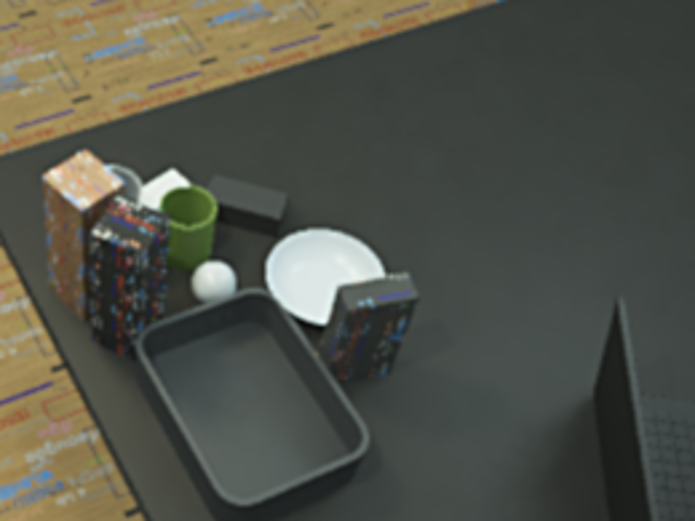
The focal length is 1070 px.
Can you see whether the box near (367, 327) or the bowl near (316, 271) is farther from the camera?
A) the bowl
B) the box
A
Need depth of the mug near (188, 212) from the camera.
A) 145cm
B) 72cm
A
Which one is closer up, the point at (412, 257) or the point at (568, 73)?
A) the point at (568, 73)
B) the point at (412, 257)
B
